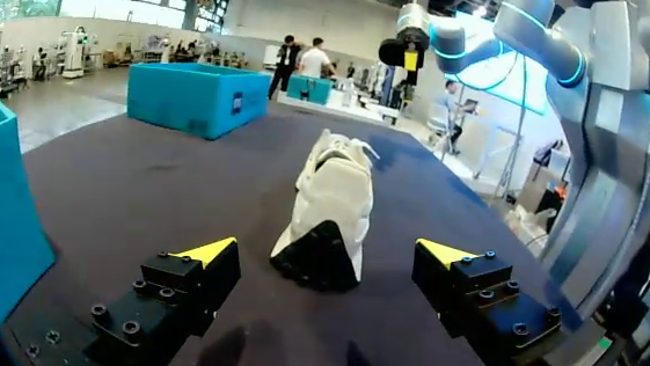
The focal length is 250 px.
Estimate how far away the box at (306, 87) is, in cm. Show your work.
True size ≈ 29.1 cm
Edge pixels: (288, 84), (329, 93)
Apparent size = √((329 - 288)² + (93 - 84)²) = 42 px
Depth = focal length · true size / apparent size = 250 · 29.1 / 42 = 173.2 cm
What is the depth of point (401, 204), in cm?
41.2
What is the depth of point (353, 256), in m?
0.212
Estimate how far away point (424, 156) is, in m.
0.784
